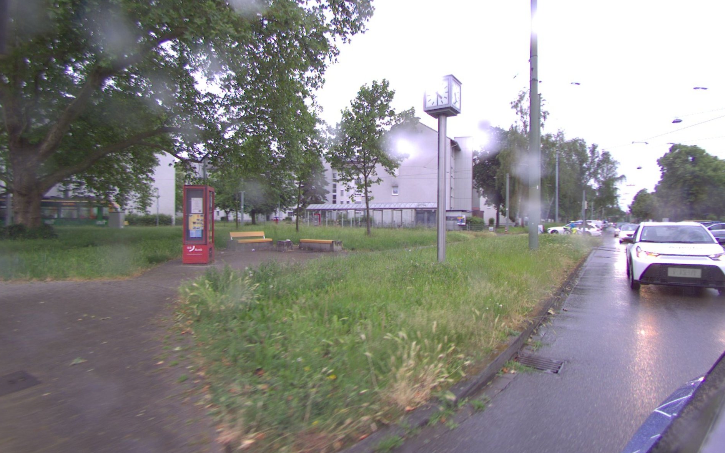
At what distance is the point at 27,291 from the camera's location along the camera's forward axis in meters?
7.00

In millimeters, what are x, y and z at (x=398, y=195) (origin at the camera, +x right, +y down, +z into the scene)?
(4886, -4046, 51955)

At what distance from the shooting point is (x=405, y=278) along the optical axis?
7.26m

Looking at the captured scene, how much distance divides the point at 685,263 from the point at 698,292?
0.58 meters

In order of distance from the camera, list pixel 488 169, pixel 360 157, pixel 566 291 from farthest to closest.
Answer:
pixel 488 169
pixel 360 157
pixel 566 291

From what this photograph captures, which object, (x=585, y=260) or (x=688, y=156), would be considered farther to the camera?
(x=688, y=156)

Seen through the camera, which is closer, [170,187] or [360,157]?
[360,157]

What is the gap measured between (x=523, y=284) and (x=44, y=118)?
792 inches

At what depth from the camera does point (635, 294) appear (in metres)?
8.36

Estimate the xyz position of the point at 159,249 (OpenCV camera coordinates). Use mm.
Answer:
(-6649, 723, 12492)

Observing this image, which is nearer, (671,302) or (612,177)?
(671,302)

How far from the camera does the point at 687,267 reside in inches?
305

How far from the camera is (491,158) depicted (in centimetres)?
4901

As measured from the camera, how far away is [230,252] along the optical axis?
14354 millimetres

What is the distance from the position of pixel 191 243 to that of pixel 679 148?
73416mm

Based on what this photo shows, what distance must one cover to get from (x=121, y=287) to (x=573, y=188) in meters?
72.1

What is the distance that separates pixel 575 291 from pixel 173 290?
8169 millimetres

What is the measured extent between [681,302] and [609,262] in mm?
7181

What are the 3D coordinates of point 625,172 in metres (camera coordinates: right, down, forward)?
(51.97, -10.26, 75.54)

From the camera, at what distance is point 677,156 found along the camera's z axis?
5753 centimetres

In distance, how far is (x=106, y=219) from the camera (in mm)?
38969

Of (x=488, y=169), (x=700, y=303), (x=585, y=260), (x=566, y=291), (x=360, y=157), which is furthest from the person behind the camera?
(x=488, y=169)

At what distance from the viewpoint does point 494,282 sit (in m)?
7.07
